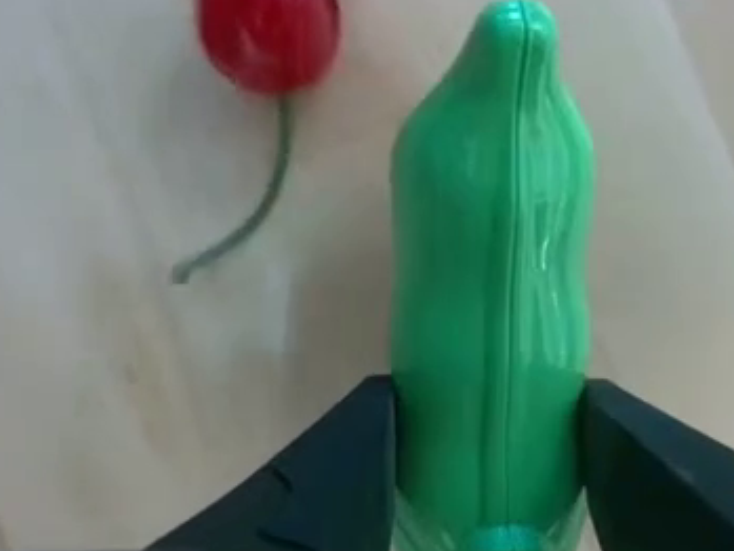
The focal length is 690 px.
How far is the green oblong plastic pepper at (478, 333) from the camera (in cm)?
10.3
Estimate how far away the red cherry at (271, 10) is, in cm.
11.3
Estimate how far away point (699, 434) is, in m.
0.08
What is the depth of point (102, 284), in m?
0.14
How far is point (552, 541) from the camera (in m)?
0.10
